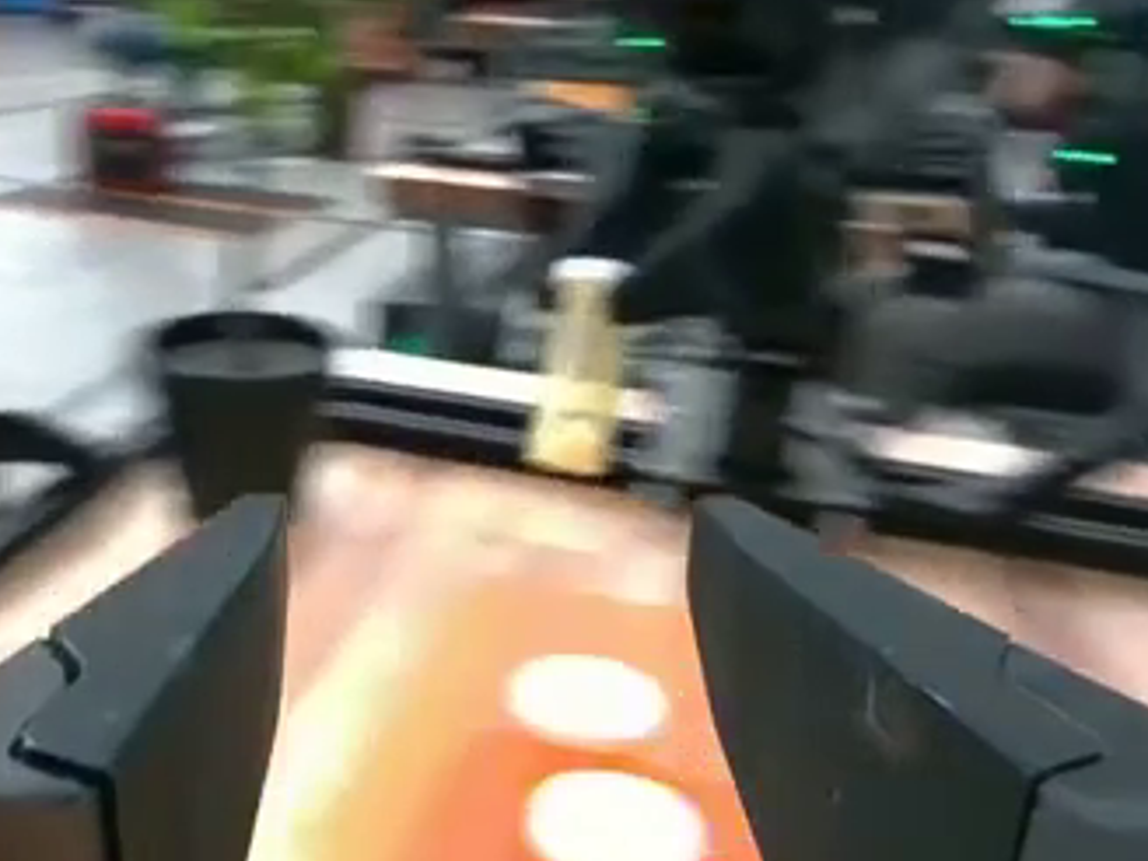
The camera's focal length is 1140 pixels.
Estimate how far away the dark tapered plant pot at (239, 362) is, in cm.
62.6
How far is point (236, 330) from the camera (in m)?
0.668
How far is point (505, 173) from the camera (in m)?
1.837
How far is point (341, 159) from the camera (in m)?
5.577
